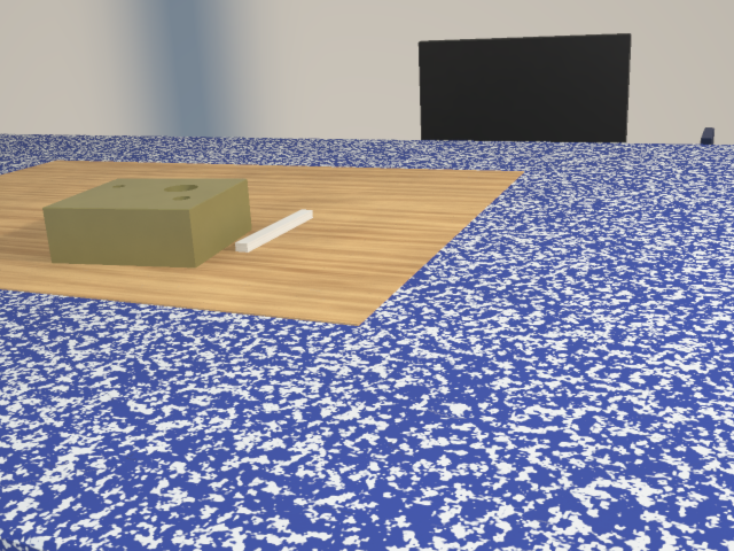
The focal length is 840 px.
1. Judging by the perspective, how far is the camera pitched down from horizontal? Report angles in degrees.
18
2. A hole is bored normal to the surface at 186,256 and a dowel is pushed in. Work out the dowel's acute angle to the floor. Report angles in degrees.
0
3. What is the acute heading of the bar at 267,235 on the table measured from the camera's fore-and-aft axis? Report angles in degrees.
24
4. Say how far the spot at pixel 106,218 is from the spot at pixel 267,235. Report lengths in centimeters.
10.4
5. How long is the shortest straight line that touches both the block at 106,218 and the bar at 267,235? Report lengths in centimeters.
1.1
